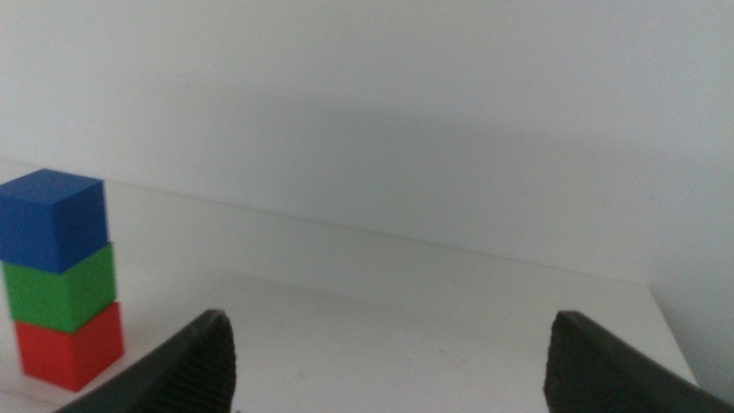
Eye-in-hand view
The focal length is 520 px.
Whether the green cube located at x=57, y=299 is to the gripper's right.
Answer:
no
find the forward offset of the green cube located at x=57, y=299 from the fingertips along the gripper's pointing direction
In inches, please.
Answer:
8.5 in
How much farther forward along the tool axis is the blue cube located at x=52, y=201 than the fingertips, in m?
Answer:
0.220 m
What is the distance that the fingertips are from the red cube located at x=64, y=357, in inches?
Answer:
13.8 in
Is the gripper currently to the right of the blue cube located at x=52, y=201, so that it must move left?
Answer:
yes
